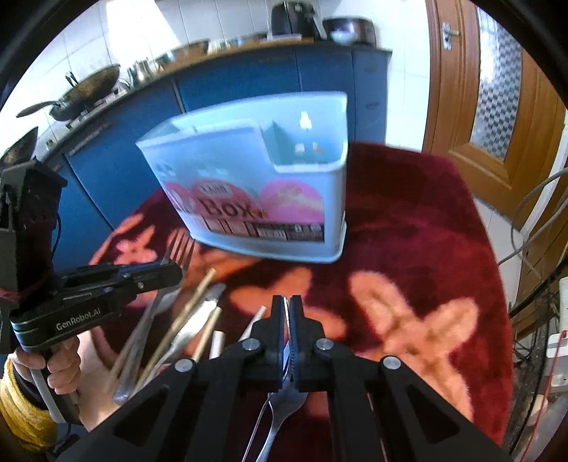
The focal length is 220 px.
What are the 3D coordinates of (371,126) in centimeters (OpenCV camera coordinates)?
(54.9, -76.2, 115.1)

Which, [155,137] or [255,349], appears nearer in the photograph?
[255,349]

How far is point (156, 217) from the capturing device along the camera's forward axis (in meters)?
0.309

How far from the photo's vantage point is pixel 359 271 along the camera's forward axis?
197 mm

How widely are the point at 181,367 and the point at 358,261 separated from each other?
0.598ft

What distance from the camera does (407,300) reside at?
0.168 m

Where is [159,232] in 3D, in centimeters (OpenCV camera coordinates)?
(-18.2, -2.1, 28.0)

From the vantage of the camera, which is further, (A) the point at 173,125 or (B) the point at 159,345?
(A) the point at 173,125

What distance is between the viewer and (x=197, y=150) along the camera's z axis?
14.4cm

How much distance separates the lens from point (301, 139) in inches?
6.98

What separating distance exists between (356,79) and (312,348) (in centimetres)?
124.6

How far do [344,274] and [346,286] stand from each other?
1.3 cm

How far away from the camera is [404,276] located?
0.185 m

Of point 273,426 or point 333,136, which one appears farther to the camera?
point 333,136

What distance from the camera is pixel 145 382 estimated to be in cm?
14.0

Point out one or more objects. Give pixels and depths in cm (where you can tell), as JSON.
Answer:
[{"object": "red cloth", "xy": [408, 249], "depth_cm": 20.5}, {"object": "metal fork", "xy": [179, 249], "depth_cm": 25.0}, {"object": "wooden door", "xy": [497, 107]}, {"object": "knife", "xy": [199, 316], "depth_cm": 18.3}]

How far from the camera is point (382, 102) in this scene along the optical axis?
1.077m

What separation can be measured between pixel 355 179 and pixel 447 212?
0.467 feet
